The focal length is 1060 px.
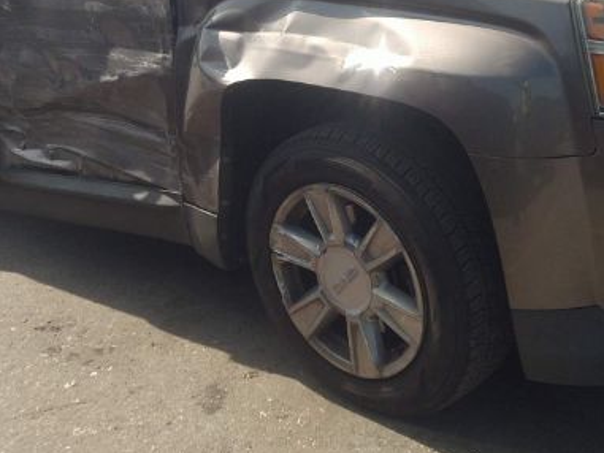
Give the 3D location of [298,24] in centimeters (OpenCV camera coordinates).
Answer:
(-1, -54, 278)

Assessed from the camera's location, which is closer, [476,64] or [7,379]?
[476,64]

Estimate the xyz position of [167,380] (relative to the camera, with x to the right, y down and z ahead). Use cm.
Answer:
(-42, 48, 337)

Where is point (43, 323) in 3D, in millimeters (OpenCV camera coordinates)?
(-920, 344, 3807)

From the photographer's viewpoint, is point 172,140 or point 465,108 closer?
point 465,108

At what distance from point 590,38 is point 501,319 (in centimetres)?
76

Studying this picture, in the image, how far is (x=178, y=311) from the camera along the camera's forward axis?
12.5 feet

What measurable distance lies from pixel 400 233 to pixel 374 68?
43cm

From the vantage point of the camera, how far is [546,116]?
7.84 ft

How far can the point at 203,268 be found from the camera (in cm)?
417

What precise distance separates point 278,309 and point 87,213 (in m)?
0.89

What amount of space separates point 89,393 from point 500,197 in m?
1.52

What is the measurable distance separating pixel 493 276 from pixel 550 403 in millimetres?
608

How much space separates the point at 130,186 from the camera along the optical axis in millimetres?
3494

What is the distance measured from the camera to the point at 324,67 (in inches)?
106

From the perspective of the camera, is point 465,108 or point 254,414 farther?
point 254,414

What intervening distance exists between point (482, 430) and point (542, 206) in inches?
32.0

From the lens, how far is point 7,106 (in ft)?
12.4

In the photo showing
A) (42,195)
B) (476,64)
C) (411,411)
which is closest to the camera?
(476,64)

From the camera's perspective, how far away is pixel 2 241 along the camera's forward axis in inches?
181

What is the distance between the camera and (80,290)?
4054mm

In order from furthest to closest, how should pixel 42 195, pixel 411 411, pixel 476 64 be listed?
1. pixel 42 195
2. pixel 411 411
3. pixel 476 64

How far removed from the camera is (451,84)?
2.47 metres
